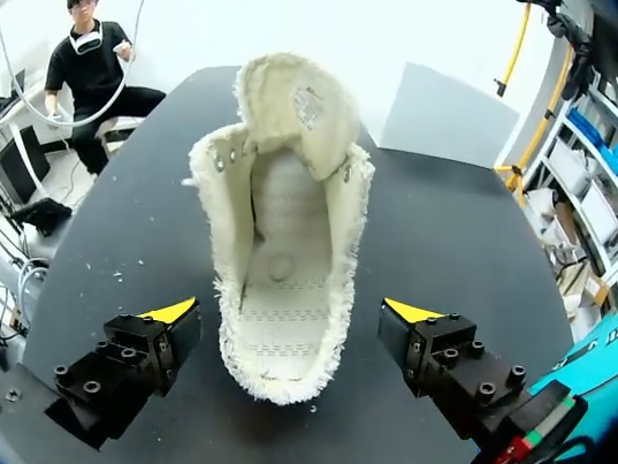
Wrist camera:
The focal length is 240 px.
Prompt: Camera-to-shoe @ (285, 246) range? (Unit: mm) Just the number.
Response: 200

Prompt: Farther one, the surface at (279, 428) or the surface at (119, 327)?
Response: surface at (279, 428)

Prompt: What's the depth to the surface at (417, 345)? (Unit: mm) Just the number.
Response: 74

